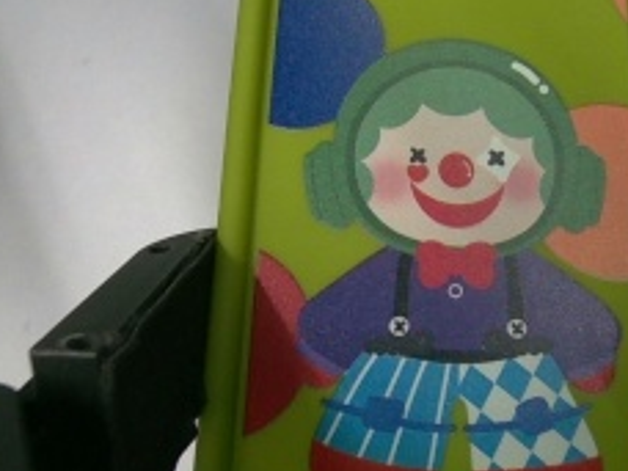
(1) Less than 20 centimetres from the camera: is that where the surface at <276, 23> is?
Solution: Yes.
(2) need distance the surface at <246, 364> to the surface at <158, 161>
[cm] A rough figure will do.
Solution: 9 centimetres.
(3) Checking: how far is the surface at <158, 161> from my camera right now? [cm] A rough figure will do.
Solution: 16 centimetres.
